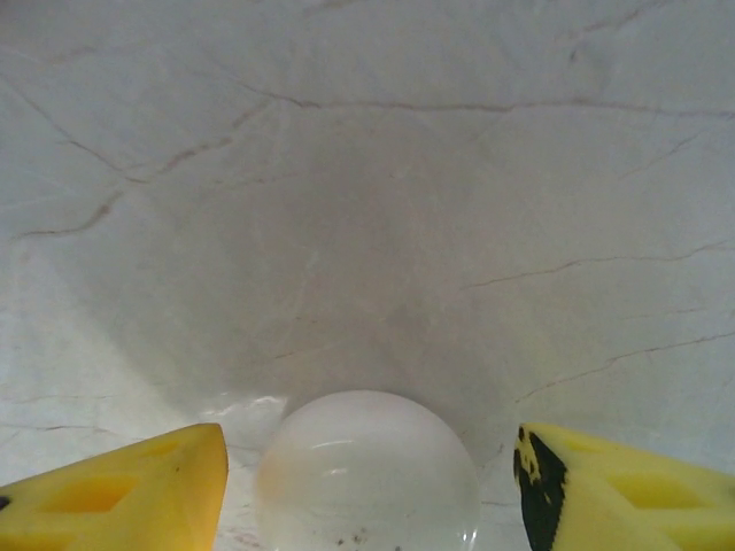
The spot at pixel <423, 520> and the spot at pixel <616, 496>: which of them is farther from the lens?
spot at pixel <423, 520>
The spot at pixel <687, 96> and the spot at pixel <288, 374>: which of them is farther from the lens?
spot at pixel <288, 374>
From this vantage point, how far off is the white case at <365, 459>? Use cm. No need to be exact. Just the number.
9
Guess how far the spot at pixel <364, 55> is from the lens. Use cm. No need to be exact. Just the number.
8
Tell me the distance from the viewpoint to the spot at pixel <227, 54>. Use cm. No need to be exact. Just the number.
9
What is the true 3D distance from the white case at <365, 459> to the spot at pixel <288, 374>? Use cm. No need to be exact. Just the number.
3
